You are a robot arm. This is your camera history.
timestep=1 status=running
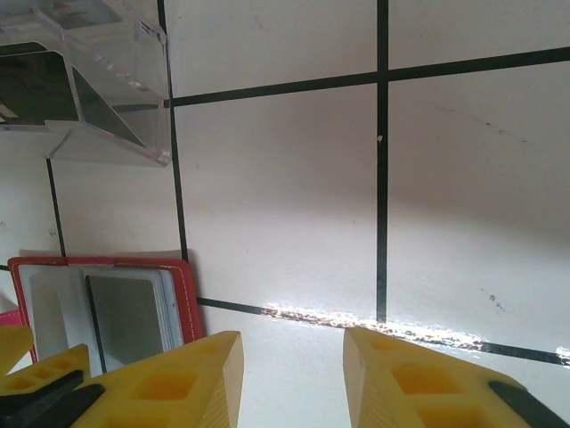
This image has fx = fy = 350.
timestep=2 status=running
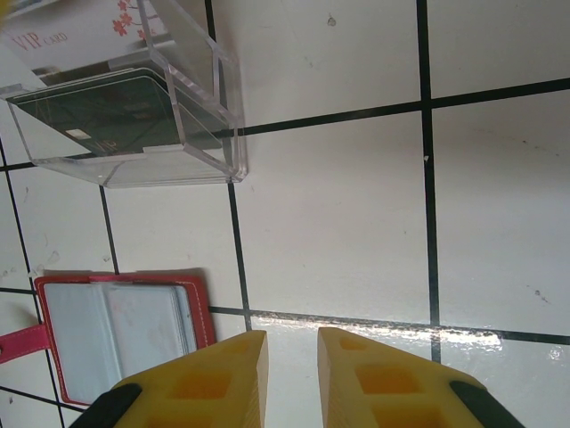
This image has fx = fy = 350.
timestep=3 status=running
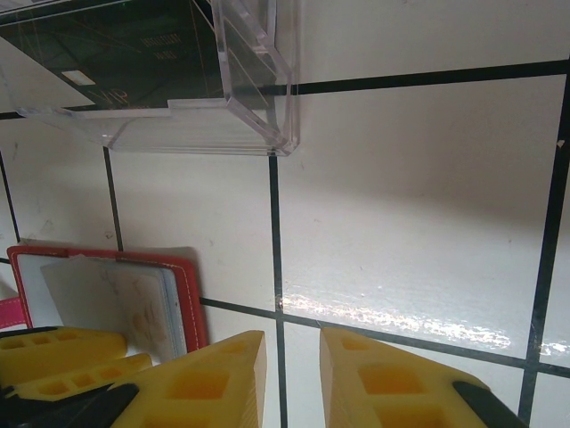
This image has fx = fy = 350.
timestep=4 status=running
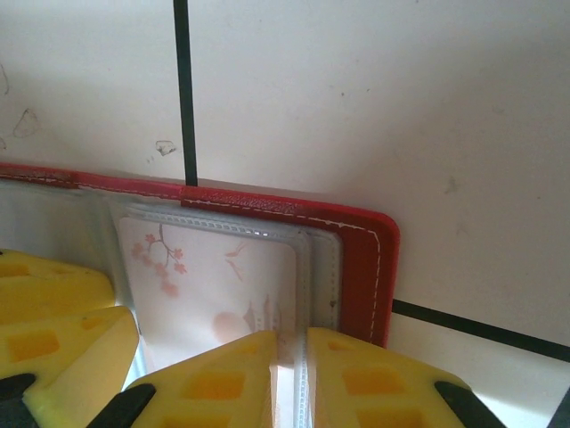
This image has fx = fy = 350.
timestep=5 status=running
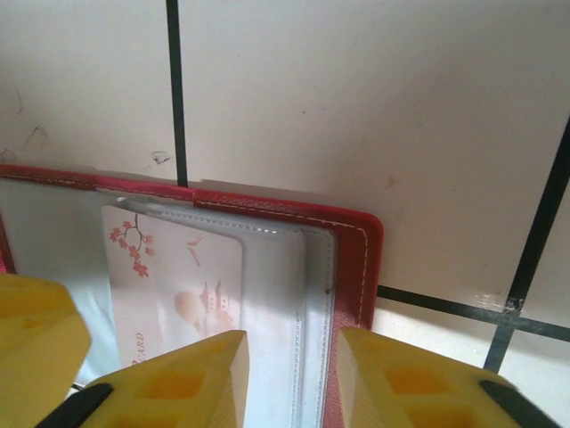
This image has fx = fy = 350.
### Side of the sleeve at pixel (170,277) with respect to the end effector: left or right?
left

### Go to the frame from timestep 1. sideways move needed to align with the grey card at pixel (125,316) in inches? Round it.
For the grey card at pixel (125,316): 4 inches to the left.

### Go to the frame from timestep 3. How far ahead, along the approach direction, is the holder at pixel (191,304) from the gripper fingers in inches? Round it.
Roughly 3 inches.

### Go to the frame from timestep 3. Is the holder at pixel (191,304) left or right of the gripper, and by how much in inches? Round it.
Close to 2 inches to the left.

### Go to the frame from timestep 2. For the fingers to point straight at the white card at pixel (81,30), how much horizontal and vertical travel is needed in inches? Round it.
Jog 4 inches to the left and 3 inches up.

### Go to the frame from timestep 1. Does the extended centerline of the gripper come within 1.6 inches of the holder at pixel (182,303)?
no

